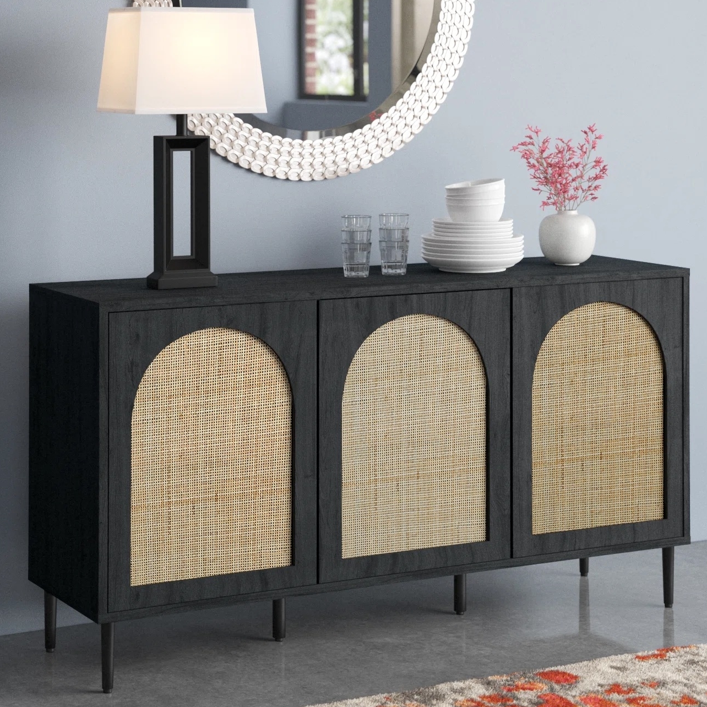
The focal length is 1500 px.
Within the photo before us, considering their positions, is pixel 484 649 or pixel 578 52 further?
pixel 578 52

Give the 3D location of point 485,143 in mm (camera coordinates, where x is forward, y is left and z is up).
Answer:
(3990, -352, 559)

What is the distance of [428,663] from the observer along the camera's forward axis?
330 cm

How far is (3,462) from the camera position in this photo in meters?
3.47

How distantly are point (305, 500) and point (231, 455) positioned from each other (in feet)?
0.67

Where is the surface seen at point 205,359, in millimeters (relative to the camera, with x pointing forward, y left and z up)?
(3133, 310, -13)

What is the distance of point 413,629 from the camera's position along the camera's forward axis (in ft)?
11.7

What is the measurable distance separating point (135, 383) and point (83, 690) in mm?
659

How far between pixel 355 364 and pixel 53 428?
674 mm

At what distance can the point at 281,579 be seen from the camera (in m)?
3.28

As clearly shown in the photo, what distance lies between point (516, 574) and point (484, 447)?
27.3 inches

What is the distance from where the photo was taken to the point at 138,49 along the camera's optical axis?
309 cm

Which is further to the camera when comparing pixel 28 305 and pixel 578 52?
pixel 578 52

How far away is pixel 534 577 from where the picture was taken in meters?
4.01

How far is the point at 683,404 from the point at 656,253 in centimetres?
71

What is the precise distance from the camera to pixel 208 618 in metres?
3.65

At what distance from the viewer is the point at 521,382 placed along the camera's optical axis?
3475 mm

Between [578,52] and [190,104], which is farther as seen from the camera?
[578,52]

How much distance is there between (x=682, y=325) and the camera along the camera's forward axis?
144 inches

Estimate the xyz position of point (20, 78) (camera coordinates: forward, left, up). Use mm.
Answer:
(3379, 755, 623)

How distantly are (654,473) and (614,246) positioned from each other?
0.79 m
